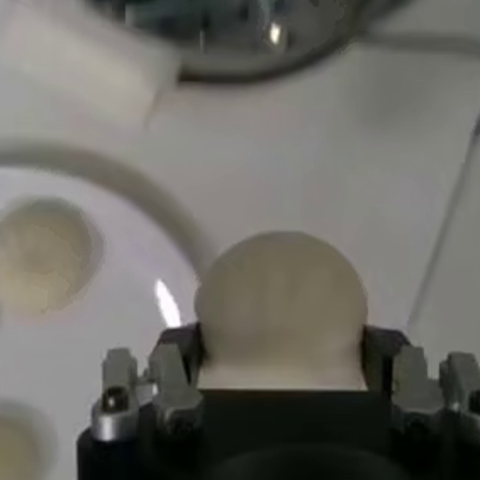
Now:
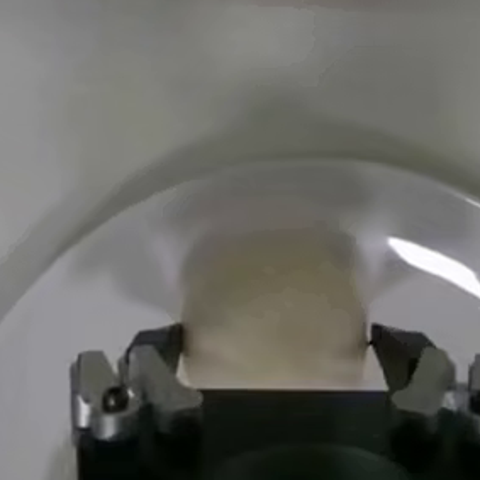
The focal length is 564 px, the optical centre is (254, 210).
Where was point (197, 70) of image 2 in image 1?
[50, 115]
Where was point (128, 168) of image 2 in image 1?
out of view
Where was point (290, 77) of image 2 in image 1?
[99, 140]
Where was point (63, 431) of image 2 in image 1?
out of view
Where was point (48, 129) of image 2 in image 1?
out of view
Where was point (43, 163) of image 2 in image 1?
out of view
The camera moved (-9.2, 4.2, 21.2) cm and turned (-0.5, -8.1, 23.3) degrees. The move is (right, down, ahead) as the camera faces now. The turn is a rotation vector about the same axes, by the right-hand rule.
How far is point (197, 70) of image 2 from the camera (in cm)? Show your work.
Match in image 1: (50, 115)
Lens distortion: small
Corrected for the turn = (50, 115) rotated by (0.5, 8.1, -23.3) degrees = (114, 183)
Parallax in y = 183 − 70 = 113 px
Pixels from centre = 183 − 210 = -27 px
Depth = (focal length × move down − pixels from centre × move ahead) ÷ parallax = (564 × 4.2 − (-27) × 21.2) ÷ 113 = (2368.8 − (-572.4)) ÷ 113 = 2941.2 ÷ 113 = 26.0 cm
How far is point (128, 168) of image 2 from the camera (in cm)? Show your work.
Match in image 1: out of view, so can't triangulate
Estimated depth ≈ 25.3 cm
